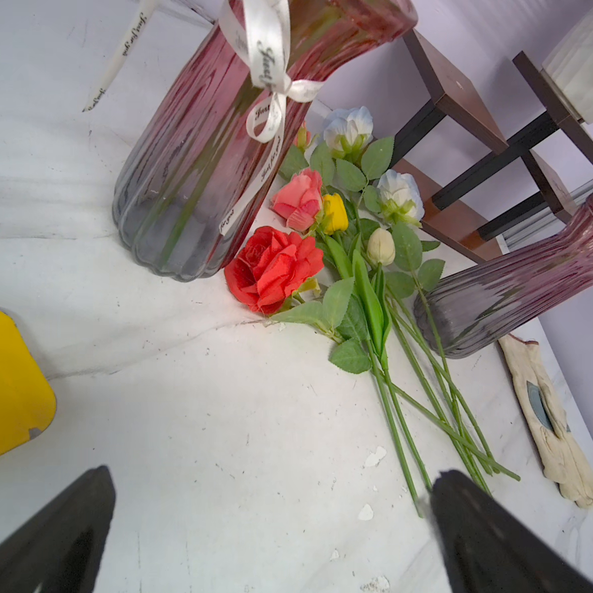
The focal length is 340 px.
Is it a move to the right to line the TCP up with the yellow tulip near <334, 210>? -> yes
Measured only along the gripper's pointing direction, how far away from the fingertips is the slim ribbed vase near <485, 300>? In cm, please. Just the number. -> 29.3
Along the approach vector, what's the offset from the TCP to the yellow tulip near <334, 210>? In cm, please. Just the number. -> 33.0
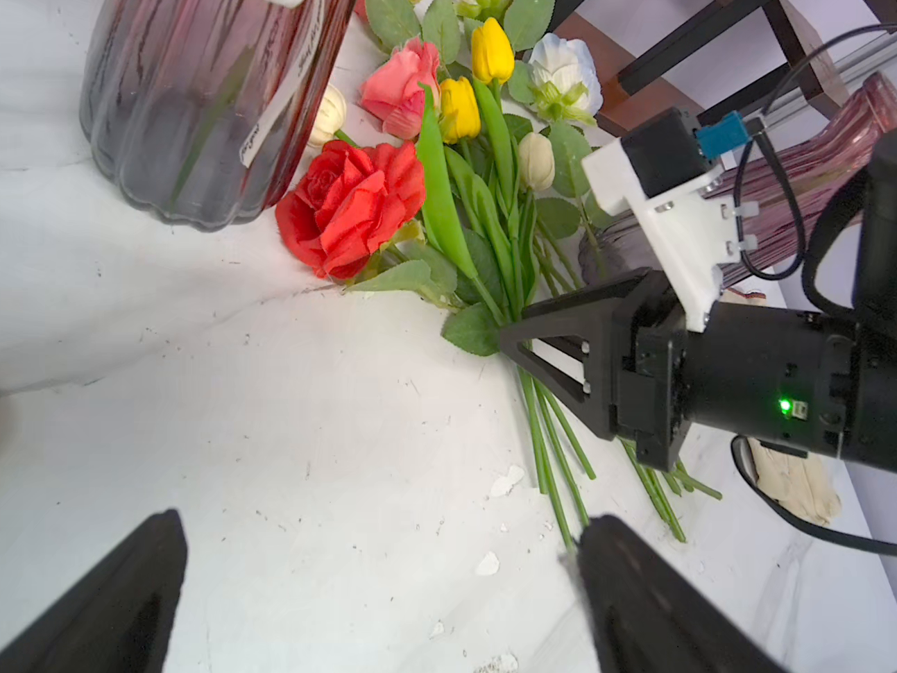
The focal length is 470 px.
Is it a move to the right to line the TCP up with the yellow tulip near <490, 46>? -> yes
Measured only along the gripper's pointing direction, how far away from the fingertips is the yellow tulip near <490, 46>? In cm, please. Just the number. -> 35.9
